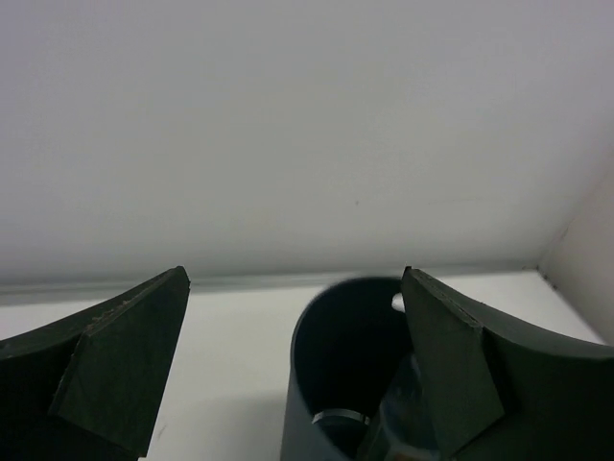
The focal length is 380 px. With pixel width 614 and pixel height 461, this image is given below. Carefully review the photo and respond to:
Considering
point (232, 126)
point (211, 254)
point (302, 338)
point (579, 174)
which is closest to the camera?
point (302, 338)

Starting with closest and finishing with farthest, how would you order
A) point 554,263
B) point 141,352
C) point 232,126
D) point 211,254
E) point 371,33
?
point 141,352 < point 371,33 < point 232,126 < point 211,254 < point 554,263

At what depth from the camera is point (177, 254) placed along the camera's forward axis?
64.6 cm

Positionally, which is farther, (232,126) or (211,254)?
(211,254)

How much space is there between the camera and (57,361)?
74 millimetres

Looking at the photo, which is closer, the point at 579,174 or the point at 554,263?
the point at 579,174

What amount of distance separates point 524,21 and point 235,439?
0.67 meters

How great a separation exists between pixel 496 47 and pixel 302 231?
16.10 inches

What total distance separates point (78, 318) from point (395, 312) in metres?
0.33

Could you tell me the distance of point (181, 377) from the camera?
0.51 m

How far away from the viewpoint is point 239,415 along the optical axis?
479 millimetres

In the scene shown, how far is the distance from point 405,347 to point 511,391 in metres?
0.34

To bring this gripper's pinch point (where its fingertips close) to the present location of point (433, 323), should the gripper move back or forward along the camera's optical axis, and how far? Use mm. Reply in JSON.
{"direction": "back", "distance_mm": 34}

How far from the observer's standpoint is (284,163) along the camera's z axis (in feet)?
1.91

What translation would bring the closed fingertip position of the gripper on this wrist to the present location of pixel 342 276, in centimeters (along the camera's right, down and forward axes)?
(6.9, 6.9, 58.3)

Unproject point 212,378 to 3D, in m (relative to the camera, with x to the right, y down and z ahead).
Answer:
(-0.134, 0.202, 0.511)

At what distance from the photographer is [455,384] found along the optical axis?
0.10 metres

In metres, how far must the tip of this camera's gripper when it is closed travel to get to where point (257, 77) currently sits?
0.41

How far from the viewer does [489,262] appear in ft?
2.75

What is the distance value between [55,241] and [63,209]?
0.07 metres

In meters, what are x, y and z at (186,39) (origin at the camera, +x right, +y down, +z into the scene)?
(-0.149, -0.230, 0.449)

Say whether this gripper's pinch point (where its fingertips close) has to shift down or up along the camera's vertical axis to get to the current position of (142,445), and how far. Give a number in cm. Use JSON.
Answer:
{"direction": "down", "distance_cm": 4.5}

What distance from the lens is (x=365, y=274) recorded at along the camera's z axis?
766mm

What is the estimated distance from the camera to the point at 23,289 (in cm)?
58.8

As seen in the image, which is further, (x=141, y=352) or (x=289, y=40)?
(x=289, y=40)

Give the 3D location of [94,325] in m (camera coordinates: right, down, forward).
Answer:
(-0.052, 0.023, 0.090)

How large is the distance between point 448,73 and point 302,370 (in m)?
0.46
